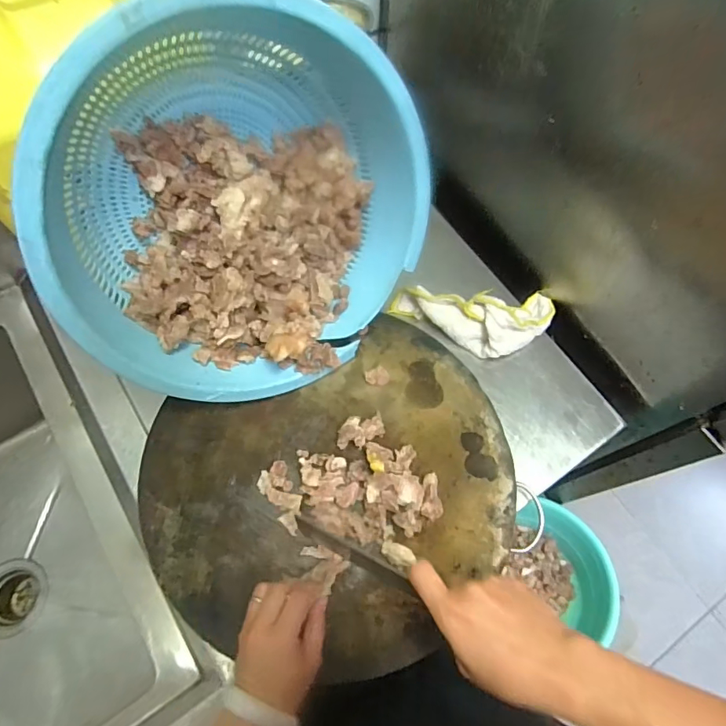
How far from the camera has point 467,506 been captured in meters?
0.525

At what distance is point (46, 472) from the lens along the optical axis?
844mm

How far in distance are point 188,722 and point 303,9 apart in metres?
0.654

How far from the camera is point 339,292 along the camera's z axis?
0.591 meters

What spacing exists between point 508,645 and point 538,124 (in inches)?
19.76

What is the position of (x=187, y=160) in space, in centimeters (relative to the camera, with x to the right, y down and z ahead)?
(-18.1, -20.9, 49.7)

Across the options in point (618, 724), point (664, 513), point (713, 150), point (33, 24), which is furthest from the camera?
point (664, 513)

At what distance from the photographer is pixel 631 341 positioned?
0.558 metres

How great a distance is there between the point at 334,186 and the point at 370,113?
0.098 meters

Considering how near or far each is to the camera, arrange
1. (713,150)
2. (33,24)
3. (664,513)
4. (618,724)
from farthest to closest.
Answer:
(664,513) → (713,150) → (33,24) → (618,724)

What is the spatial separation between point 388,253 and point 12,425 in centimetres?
82.5

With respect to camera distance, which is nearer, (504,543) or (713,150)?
(504,543)

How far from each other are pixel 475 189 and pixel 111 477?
1.992ft

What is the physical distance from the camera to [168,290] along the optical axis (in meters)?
0.499

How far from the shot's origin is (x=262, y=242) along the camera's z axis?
536 millimetres

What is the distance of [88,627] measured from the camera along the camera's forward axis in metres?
0.770

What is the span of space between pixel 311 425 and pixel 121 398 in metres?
0.244

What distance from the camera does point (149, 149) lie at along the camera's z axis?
0.470 metres

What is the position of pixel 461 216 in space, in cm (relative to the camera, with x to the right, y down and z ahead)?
(18.1, -26.8, 86.9)

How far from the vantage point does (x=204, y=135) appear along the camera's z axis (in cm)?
48.6

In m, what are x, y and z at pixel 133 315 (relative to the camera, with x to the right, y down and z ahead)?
(-0.234, -0.049, 0.496)

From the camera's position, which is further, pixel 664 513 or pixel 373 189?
pixel 664 513

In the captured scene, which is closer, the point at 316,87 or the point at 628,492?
the point at 316,87
